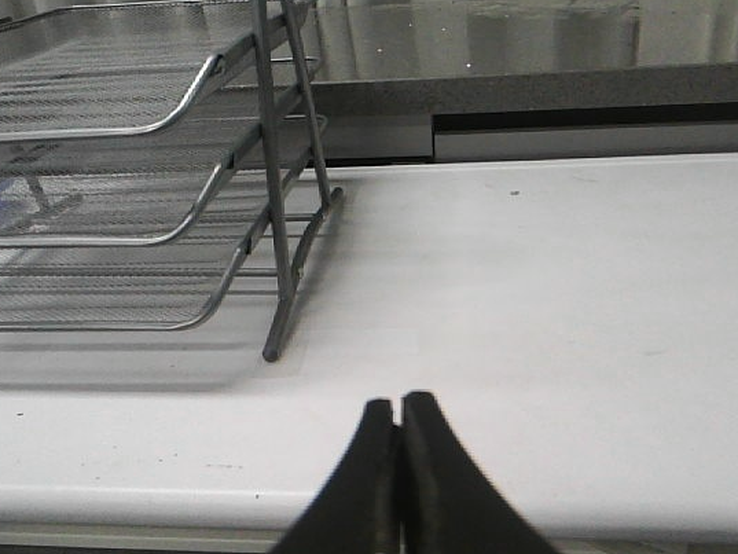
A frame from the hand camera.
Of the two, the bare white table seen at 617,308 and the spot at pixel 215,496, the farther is the bare white table seen at 617,308.
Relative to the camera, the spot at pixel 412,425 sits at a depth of 10.0 cm.
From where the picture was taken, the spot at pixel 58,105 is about 45.7 cm away.
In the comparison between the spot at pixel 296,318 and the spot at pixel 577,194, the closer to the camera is the spot at pixel 296,318.
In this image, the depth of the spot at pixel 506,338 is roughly 45.0 cm.
